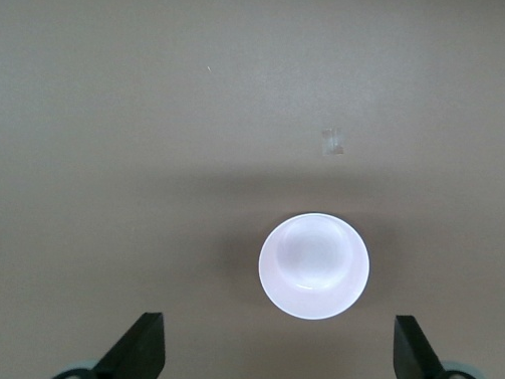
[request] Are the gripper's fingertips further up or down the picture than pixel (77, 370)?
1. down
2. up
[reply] 2.
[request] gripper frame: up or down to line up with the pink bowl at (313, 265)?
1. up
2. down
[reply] 2.
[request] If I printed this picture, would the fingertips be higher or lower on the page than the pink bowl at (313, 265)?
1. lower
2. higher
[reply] 1.
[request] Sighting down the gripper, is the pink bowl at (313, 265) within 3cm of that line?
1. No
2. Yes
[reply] 1.
